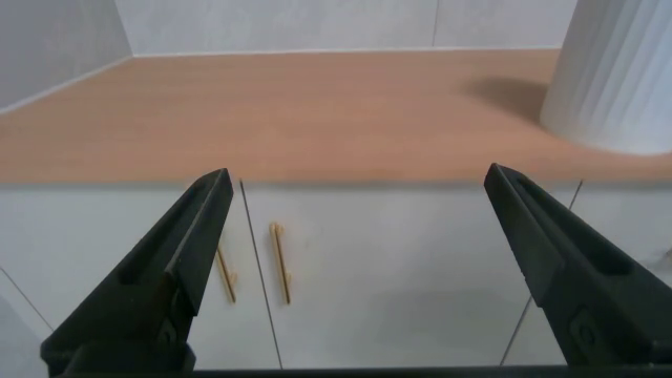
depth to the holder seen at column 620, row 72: 0.35 m.
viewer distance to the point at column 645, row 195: 0.40 m.
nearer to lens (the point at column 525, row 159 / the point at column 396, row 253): The point at column 525, row 159.
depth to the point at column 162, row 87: 0.65 m.
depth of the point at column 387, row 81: 0.64 m.
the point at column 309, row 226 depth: 0.44 m.
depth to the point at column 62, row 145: 0.45 m.
